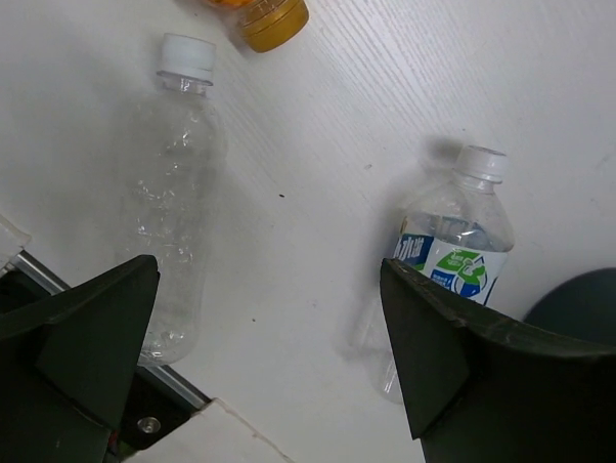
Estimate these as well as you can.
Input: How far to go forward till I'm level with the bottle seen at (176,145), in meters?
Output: 0.133 m
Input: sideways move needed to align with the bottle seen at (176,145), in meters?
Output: 0.067 m left
